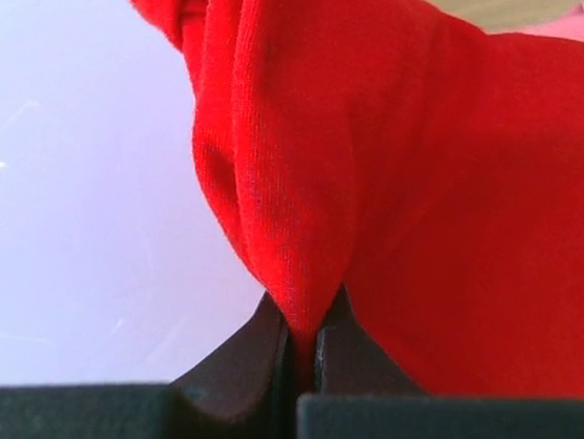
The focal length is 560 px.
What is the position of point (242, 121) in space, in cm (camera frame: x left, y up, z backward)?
(0.9, 1.7, -10.0)

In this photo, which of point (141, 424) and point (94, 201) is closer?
point (141, 424)

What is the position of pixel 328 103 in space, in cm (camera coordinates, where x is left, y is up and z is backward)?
(-0.7, 2.3, -11.1)

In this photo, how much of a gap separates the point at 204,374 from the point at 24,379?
0.274 meters

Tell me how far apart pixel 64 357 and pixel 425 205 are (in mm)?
252

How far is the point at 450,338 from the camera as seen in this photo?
0.552 ft

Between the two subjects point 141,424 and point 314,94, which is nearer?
point 141,424

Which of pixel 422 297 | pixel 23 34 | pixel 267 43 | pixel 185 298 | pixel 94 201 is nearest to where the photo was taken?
pixel 267 43

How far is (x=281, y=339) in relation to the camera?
9.7cm

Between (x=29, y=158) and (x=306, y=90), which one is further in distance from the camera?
(x=29, y=158)

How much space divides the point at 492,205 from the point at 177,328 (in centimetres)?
25.1

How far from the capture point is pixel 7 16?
0.296m

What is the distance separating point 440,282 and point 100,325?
237 mm

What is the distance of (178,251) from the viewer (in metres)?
0.365

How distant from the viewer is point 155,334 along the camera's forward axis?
36.0cm

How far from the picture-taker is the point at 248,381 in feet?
0.260

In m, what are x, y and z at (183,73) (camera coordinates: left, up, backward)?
(0.068, 0.092, -0.356)

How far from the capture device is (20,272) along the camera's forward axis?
309mm

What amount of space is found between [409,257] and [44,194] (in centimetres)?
22.9

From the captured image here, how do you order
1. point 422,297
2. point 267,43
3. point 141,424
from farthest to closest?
point 422,297, point 267,43, point 141,424

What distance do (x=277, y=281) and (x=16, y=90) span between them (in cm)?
25.3

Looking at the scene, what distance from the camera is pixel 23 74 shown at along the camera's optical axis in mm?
302

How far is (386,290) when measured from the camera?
0.155m
